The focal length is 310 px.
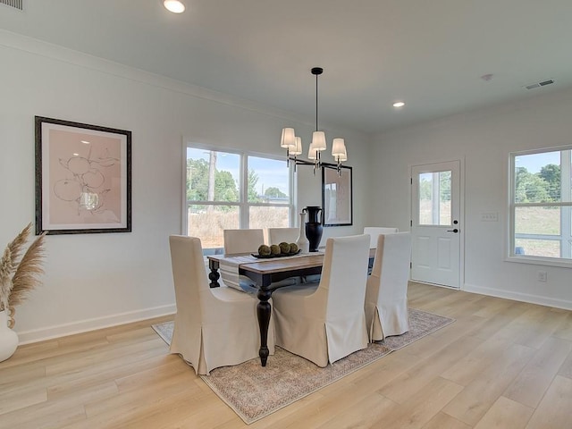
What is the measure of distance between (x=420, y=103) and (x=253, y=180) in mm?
2527

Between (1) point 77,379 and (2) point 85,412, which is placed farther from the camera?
(1) point 77,379

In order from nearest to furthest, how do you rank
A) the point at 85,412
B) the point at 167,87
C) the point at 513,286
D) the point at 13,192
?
1. the point at 85,412
2. the point at 13,192
3. the point at 167,87
4. the point at 513,286

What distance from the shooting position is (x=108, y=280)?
320 cm

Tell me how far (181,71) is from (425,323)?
371 centimetres

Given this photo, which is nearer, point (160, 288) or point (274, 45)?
point (274, 45)

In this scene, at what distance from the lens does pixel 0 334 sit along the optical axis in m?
2.42

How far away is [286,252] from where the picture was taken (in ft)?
9.97

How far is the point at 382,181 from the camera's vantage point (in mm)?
5895

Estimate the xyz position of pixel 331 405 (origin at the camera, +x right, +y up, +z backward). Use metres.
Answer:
(0.27, -1.16, -1.91)

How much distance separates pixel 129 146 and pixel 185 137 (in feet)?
2.13

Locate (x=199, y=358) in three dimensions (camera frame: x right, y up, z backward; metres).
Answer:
(-0.62, -1.03, -2.24)

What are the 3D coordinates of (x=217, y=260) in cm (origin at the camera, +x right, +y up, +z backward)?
(-63, -42, -287)

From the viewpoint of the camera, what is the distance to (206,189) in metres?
3.98

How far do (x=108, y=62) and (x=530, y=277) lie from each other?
5.60m

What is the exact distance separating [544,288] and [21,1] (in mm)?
6018

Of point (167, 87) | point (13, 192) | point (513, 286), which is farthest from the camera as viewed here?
point (513, 286)

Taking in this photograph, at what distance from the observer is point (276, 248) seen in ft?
9.70

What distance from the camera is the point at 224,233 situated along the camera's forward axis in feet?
11.1

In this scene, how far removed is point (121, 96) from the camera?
3275mm

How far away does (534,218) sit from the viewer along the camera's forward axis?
4.16 m

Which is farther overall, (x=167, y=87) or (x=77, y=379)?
(x=167, y=87)

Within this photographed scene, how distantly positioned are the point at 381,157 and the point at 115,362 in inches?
203
